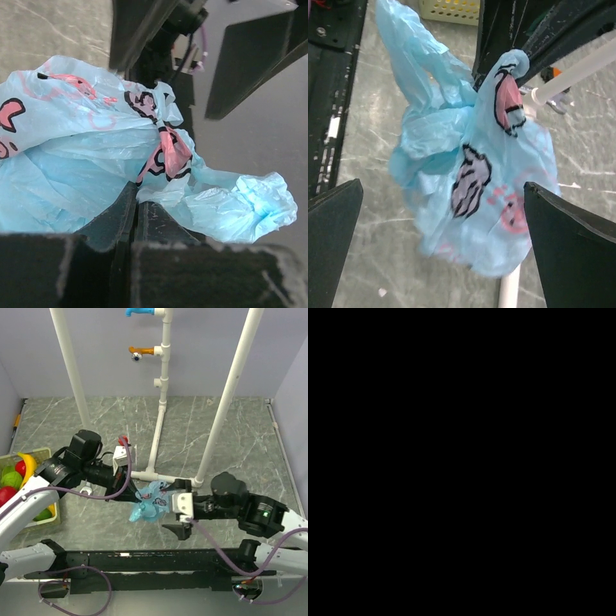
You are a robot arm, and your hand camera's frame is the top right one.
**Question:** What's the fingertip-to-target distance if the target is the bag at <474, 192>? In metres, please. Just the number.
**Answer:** 0.021

